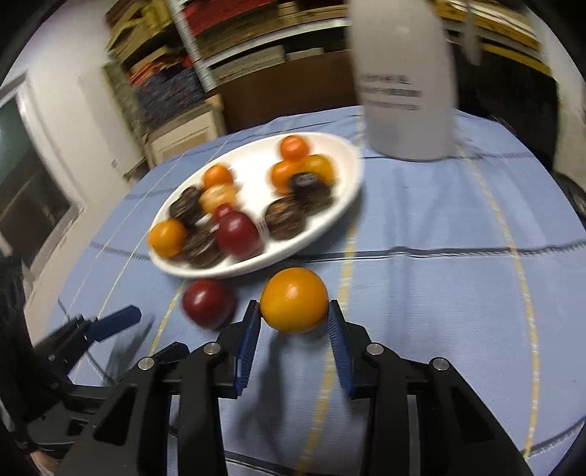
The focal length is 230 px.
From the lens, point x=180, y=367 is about 0.06 m away.
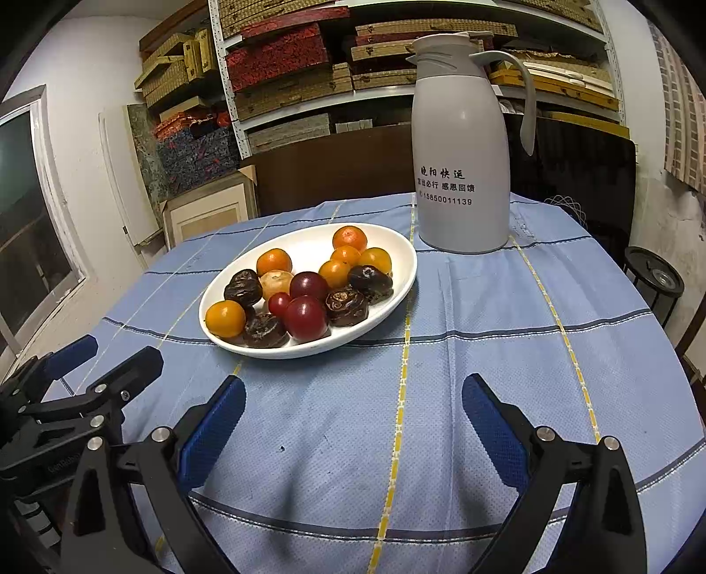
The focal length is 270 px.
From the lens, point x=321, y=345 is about 0.20 m away.
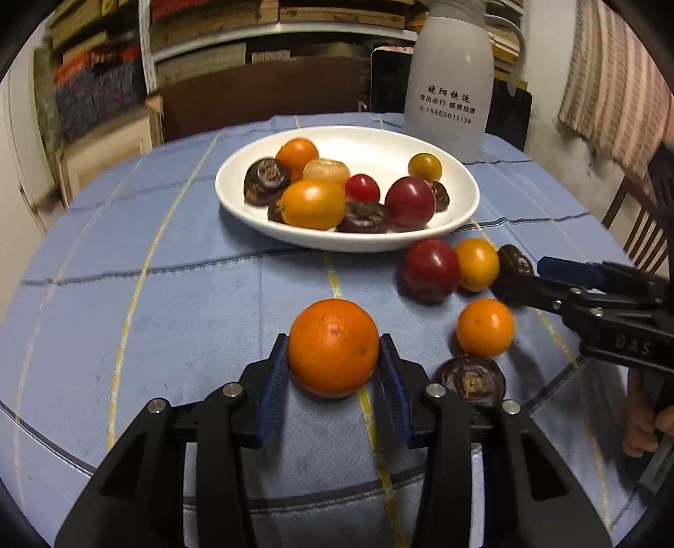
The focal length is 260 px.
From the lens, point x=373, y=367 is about 0.11 m away.
